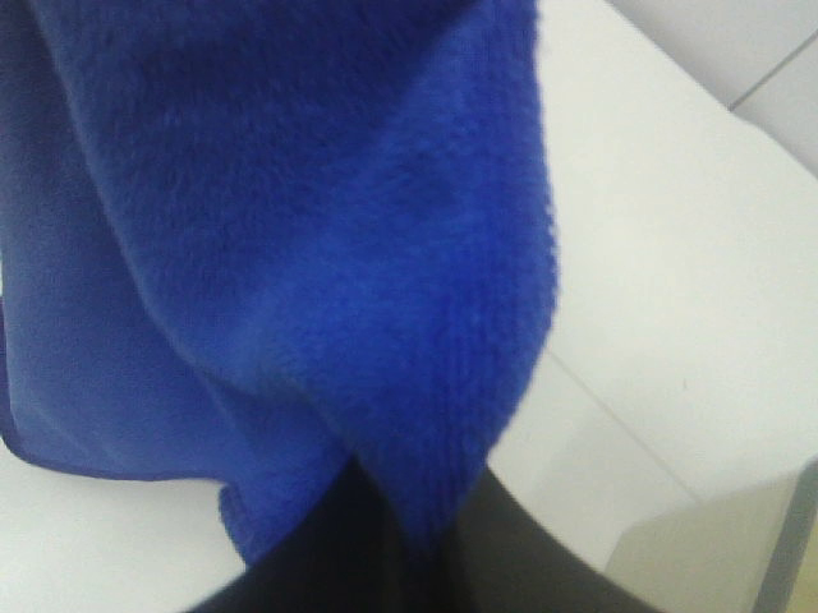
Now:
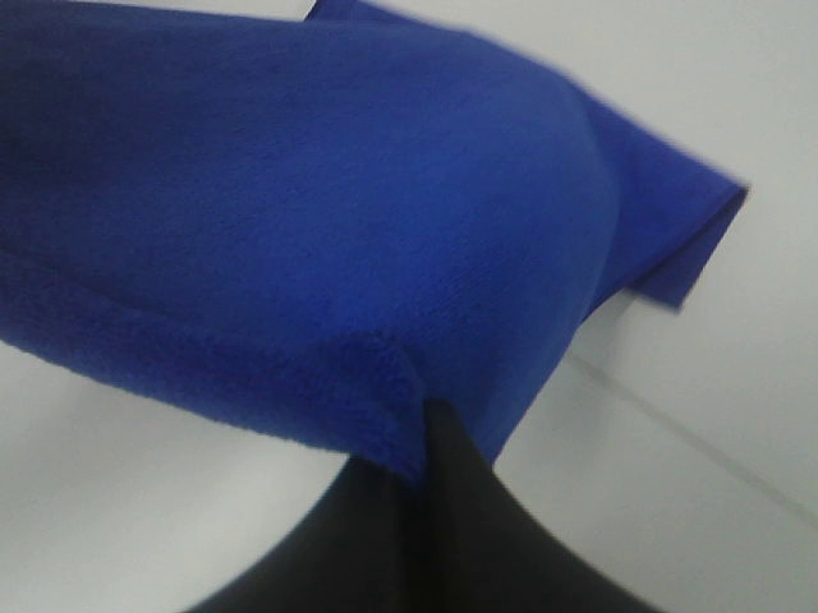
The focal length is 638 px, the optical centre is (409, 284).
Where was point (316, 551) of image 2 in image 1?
on the gripper
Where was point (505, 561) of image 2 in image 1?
on the gripper
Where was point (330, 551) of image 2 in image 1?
on the gripper
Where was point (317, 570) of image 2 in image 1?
on the gripper
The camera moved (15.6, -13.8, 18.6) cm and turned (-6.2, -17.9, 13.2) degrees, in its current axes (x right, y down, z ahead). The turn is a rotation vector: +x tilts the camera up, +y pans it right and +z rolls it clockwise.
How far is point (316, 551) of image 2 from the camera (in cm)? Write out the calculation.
Match in image 1: it moves with the camera, so can't triangulate
Depth by eye ~ 7.1 cm
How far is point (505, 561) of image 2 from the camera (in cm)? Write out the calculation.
Match in image 1: it moves with the camera, so can't triangulate
Depth by eye ~ 6.9 cm
